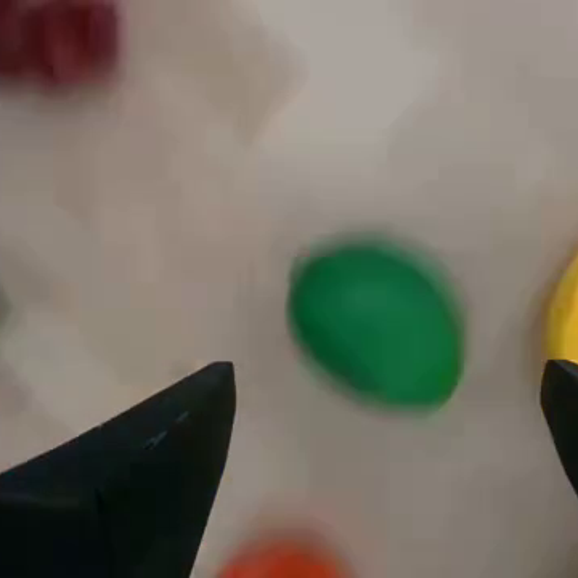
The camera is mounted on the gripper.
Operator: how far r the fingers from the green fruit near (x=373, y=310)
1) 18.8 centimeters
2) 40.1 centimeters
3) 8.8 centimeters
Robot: 3
